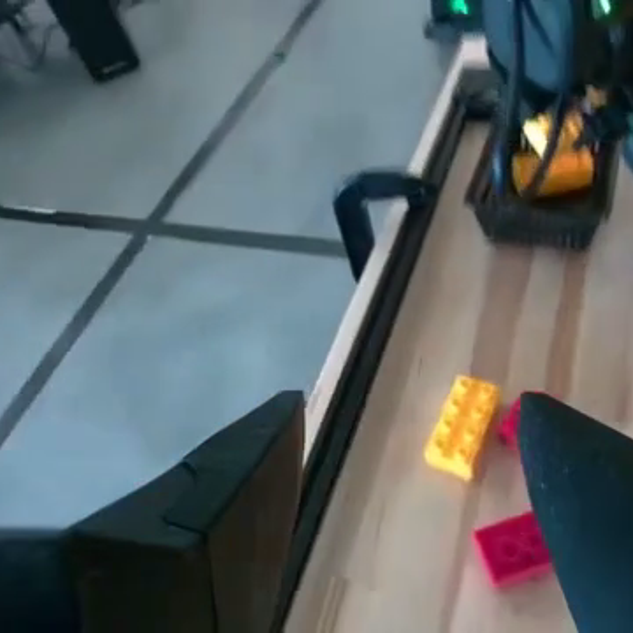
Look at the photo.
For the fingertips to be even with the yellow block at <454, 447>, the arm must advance 22.9 cm.
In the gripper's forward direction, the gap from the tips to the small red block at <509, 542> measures 17.3 cm.
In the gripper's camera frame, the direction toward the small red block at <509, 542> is down.
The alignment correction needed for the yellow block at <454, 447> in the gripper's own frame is 4.5 cm right and 15.1 cm down.
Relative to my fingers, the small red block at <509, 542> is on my right.
